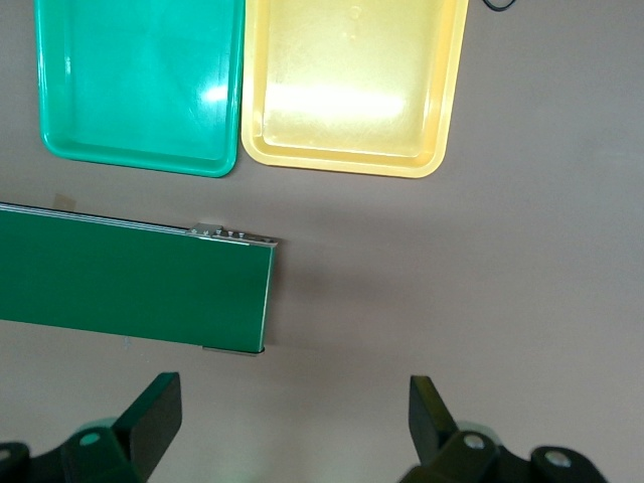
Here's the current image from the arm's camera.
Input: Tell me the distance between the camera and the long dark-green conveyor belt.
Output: 500 mm or so.
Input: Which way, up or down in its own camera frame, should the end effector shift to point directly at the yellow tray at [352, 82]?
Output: Camera frame says up.
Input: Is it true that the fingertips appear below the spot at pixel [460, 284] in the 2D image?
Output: Yes.
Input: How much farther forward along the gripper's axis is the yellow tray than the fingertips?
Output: 374 mm ahead.
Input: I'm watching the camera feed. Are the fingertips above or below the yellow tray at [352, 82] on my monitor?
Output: The fingertips appear below the yellow tray at [352, 82] in the picture.
